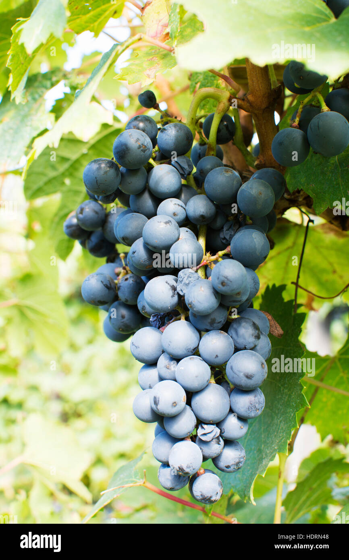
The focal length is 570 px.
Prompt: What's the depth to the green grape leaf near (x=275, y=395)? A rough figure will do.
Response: Approximately 274 mm

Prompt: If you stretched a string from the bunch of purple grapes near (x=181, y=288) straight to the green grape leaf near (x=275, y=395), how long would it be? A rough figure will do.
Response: Approximately 85 mm

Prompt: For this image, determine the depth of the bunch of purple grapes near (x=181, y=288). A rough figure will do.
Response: Approximately 223 mm

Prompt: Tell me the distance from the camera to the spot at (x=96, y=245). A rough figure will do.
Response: Approximately 297 mm

